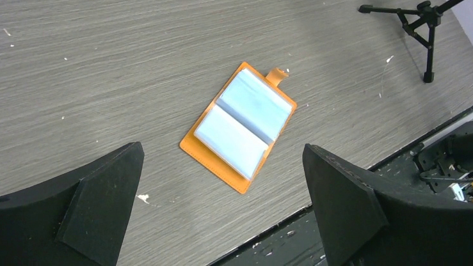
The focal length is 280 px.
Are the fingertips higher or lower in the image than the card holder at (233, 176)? higher
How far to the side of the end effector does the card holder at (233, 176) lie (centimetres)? right 1.2
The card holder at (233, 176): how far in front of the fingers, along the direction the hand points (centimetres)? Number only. 8.3
